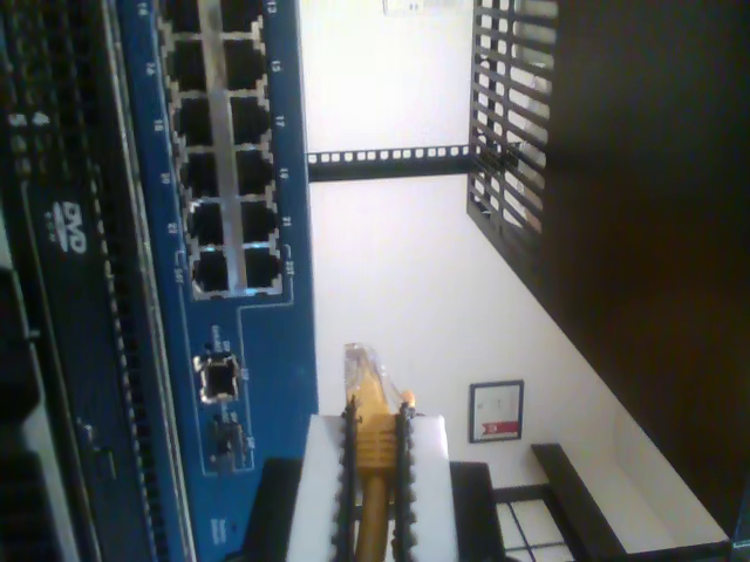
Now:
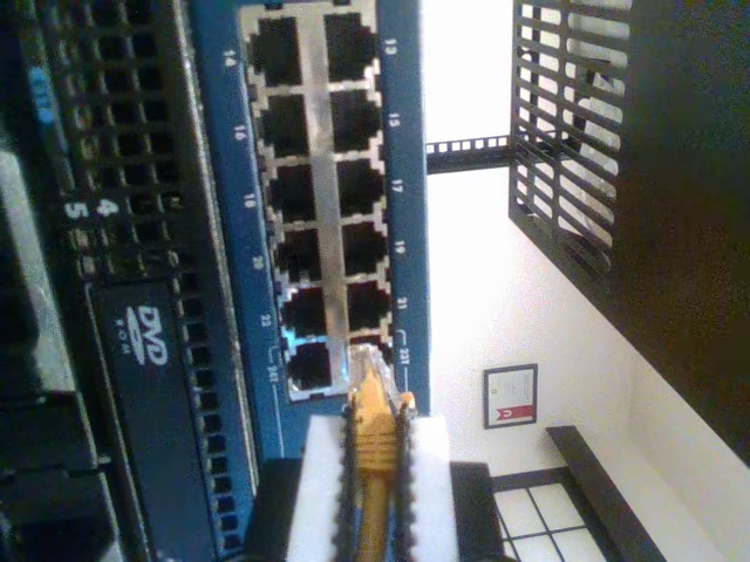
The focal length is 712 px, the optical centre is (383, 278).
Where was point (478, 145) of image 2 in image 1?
[453, 152]
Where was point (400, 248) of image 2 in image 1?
[284, 174]
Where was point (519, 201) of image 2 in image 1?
[476, 199]
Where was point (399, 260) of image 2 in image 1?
[283, 184]
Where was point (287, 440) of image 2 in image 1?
[192, 336]
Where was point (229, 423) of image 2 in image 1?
[136, 308]
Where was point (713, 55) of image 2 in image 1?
[614, 54]
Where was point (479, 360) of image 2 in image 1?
[465, 372]
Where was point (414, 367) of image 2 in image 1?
[297, 277]
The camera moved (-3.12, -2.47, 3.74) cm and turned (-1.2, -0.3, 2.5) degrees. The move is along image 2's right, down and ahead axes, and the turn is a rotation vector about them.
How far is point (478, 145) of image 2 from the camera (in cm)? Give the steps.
In image 1: (453, 152)
Lens distortion: small
Without the rotation = (453, 152) rotated by (1.2, 0.3, -2.5) degrees = (451, 133)
Shift in x = 451 - 478 = -27 px
Pixels from centre = 451 - 383 = 68 px
Depth = (focal length * move right - pixels from centre * move ahead) / shift = (712 * (-3.12) - 68 * 3.74) / (-27) = (-2221.44 - 254.32) / (-27) = -2475.76 / (-27) = 91.7 cm
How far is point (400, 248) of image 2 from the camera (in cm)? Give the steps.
In image 1: (284, 174)
Lens distortion: small
Without the rotation = (284, 174) rotated by (1.2, 0.3, -2.5) degrees = (283, 163)
Shift in x = 283 - 400 = -117 px
Pixels from centre = 283 - 383 = -100 px
Depth = (focal length * move right - pixels from centre * move ahead) / shift = (712 * (-3.12) - (-100) * 3.74) / (-117) = (-2221.44 - (-374)) / (-117) = -1847.44 / (-117) = 15.8 cm
